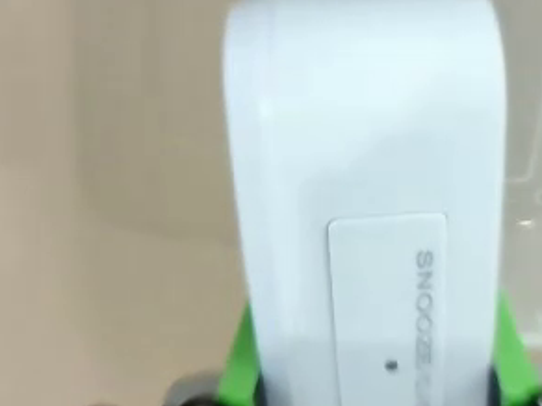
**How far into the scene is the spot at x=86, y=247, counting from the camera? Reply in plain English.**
Maybe 0.415 metres.

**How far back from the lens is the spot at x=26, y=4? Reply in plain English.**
Depth: 0.362 metres.

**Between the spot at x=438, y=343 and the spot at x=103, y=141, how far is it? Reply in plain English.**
About 0.307 metres, straight-line.

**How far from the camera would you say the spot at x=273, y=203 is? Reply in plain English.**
0.108 metres from the camera.

